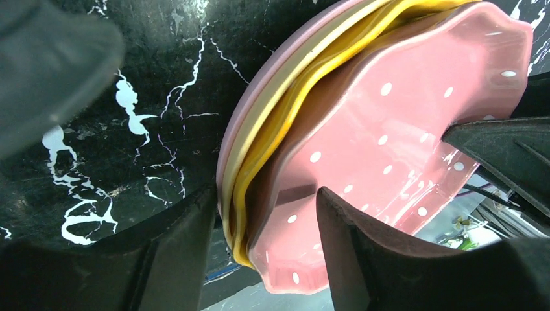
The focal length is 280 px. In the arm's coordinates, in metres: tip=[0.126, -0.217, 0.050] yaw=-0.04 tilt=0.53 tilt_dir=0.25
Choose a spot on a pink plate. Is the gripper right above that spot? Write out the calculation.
Pink plate: at (443, 77)
Going straight down, the gripper lands at: (265, 191)
Offset right in the image ≈ 0.099 m
Offset up in the image ≈ 0.047 m
Image right, in the arm's axes = (cos(yaw), sin(yaw)) = (cos(-0.04), sin(-0.04)) = (0.999, -0.040)
Image up, in the arm's axes = (-sin(yaw), cos(yaw)) = (0.040, 0.999)
Move = offset right × image right + offset up × image up = 0.099 × (0.999, -0.040) + 0.047 × (0.040, 0.999) = (0.101, 0.043) m
Goal = tip + move = (0.126, -0.217) + (0.101, 0.043) = (0.227, -0.174) m
Length of the move = √(0.101² + 0.043²) = 0.110 m
Lined up (within 0.02 m)? 0.110 ≥ 0.02, so no
